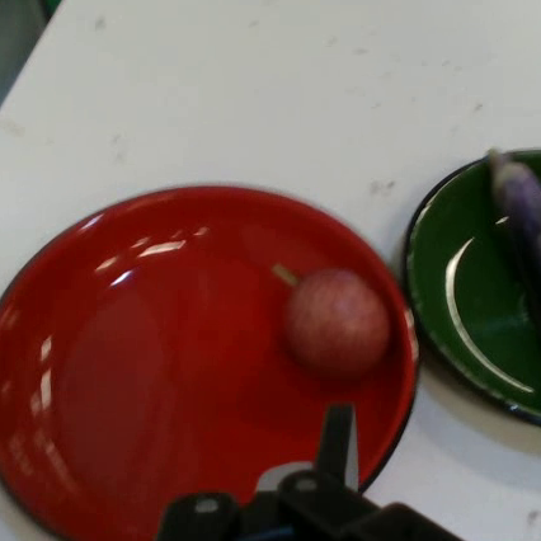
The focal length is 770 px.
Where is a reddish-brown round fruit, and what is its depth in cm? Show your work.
Location: (337, 320)
Endpoints: (337, 269), (337, 376)
Size in pixels = 376 - 269 = 107 px
True size ~ 6.3 cm
Depth = focal length * true size / size in pixels = 770 * 6.3 / 107 = 45.3 cm
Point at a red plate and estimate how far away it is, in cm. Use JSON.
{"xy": [140, 384], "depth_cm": 45.8}
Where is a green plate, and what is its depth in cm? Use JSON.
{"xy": [464, 288], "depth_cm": 52.2}
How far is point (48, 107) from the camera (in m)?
0.590
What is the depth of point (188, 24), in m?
0.661
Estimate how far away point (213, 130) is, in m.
0.591
